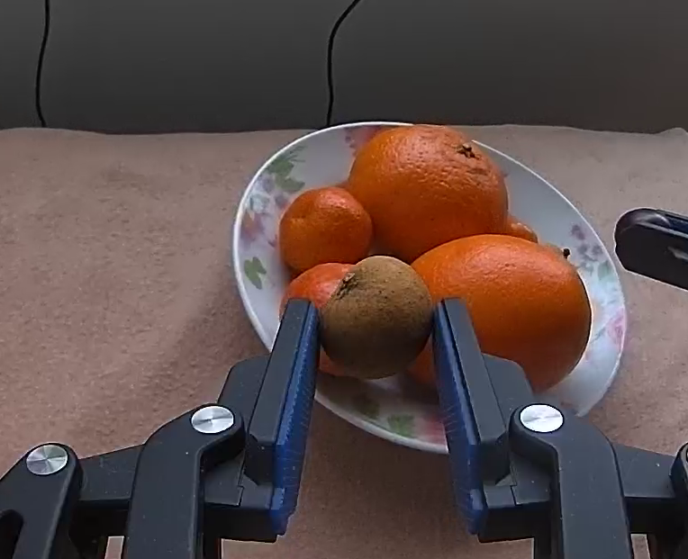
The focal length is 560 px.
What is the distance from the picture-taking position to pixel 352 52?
1.438 feet

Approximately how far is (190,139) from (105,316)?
0.124m

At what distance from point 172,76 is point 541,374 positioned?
14.04 inches

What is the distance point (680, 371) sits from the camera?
0.854 ft

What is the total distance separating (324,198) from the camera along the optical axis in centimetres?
21.4

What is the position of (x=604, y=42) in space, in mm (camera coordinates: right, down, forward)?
(287, -250, 517)

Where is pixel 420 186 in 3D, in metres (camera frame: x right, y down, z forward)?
(0.031, -0.038, 0.223)

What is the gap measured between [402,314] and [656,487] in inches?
2.57

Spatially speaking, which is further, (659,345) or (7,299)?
(659,345)

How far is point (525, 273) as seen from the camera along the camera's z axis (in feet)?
0.609

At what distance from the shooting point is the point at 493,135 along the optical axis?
0.361 m

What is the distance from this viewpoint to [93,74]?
1.242 feet

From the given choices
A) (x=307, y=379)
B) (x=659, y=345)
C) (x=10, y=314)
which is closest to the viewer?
(x=307, y=379)

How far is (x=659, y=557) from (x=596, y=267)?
21.0cm

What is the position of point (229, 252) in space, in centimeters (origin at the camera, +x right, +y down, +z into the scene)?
(-5.2, -1.1, 24.9)

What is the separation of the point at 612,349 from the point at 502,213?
0.080 meters

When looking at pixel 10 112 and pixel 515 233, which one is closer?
pixel 515 233

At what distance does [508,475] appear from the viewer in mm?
78

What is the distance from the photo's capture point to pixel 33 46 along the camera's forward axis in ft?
1.123

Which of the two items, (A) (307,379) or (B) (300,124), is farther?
(B) (300,124)

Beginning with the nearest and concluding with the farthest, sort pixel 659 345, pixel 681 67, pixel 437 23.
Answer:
pixel 659 345, pixel 437 23, pixel 681 67

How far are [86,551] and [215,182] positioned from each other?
226mm

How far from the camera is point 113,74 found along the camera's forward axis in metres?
0.385
